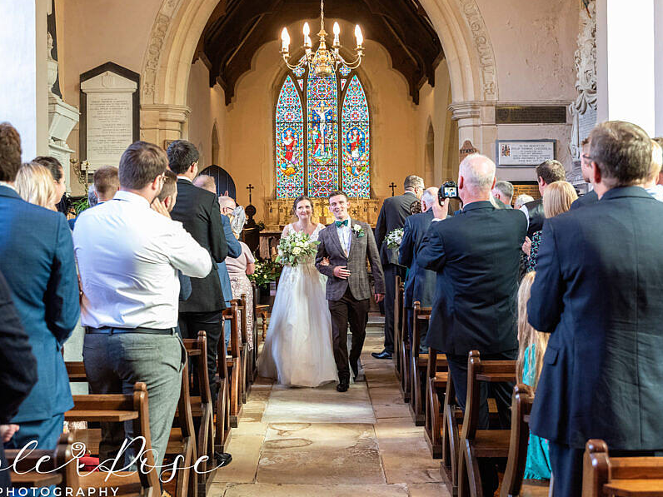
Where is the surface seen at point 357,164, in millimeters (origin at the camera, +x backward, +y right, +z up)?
(-18719, 607, 1953)

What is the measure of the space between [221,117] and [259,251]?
18.7ft

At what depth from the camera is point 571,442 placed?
6.42 ft

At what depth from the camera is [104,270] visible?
8.54 feet

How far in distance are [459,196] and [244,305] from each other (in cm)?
226

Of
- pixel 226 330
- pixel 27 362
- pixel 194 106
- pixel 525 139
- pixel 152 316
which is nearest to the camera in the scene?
pixel 27 362

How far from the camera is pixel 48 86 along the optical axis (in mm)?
7774

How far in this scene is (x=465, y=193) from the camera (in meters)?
3.36

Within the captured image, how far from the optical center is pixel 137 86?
9.59m

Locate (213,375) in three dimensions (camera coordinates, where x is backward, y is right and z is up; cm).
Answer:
(-402, -59, -63)

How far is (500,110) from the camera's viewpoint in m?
9.66

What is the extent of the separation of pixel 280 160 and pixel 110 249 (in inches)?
639

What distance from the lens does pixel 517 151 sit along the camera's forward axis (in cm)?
963

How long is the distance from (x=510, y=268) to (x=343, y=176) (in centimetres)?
1546

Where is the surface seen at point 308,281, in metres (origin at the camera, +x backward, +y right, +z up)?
(-5.93, -0.17, -0.24)

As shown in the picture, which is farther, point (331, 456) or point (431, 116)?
point (431, 116)

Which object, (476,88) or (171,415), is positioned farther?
(476,88)

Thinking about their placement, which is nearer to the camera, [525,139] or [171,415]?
[171,415]

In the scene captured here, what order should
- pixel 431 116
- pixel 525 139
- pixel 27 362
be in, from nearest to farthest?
pixel 27 362
pixel 525 139
pixel 431 116

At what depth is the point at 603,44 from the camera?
7.33m

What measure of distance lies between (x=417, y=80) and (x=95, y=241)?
15536mm

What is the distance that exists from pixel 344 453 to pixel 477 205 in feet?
5.29

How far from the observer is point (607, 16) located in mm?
7226
